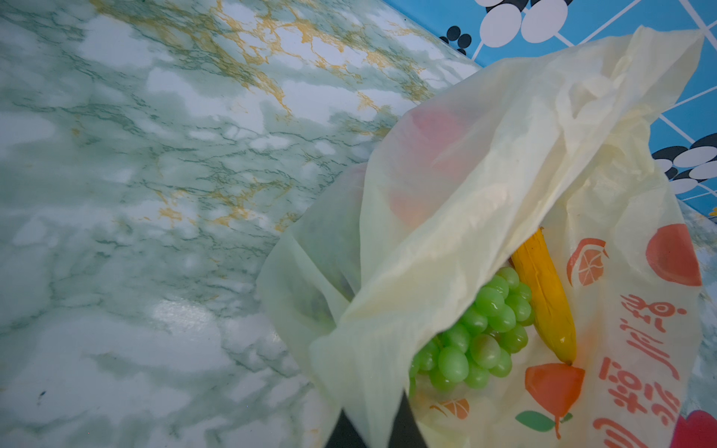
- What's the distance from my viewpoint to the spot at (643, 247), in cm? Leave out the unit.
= 21.0
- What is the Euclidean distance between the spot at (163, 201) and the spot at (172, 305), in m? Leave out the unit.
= 0.063
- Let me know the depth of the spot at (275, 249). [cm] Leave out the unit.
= 17.9
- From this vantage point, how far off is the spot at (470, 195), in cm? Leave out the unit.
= 7.9
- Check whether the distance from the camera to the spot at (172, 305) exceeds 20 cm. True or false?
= false
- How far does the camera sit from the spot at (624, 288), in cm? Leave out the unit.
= 20.9
